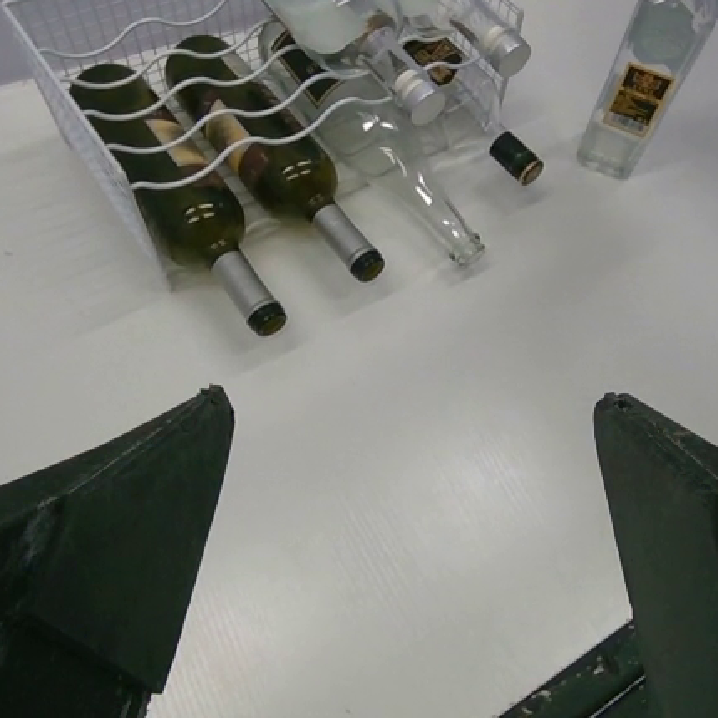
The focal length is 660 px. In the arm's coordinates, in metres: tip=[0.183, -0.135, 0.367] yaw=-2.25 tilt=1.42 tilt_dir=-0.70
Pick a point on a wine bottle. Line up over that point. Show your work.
Wine bottle: at (194, 223)
Where the gripper would land: (361, 618)
Error right in the image: about -0.148 m
Error up in the image: about 0.272 m
Image right, in the arm's axes = (cos(yaw), sin(yaw)) = (cos(-2.25), sin(-2.25)) = (-0.628, -0.778)
Image up, in the arm's axes = (-sin(yaw), cos(yaw)) = (0.778, -0.628)
Move = error right * image right + error up * image up = -0.148 * (-0.628, -0.778) + 0.272 * (0.778, -0.628) = (0.305, -0.056) m
New position = tip + move = (0.183, -0.135) + (0.305, -0.056) = (0.488, -0.191) m
Length of the move = sqrt(0.305^2 + (-0.056)^2) = 0.310 m
Lined up before the move (within 0.02 m)? 0.310 >= 0.02, so no
